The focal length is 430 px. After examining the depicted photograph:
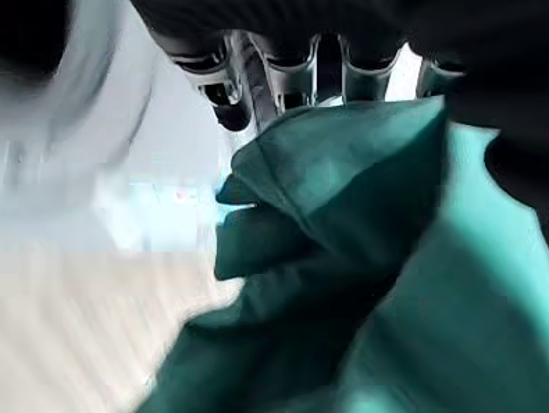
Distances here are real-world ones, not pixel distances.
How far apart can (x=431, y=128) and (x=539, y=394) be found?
0.071 metres

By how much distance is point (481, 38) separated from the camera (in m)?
0.060

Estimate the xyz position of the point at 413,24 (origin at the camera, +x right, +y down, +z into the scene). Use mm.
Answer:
(23, -30, 70)

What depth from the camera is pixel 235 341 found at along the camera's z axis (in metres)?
0.128

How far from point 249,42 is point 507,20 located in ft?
0.335

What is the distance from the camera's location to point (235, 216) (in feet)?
0.450

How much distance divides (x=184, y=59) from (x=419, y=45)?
0.070 meters

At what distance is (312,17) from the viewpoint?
9.6cm

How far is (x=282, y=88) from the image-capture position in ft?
0.478

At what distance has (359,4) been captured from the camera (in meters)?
0.084

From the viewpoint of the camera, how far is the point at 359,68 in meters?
0.123

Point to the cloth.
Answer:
[412, 310]

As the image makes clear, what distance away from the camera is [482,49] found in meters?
0.061

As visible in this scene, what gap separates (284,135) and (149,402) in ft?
0.284

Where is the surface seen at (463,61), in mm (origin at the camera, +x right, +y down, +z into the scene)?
(31, -24, 67)
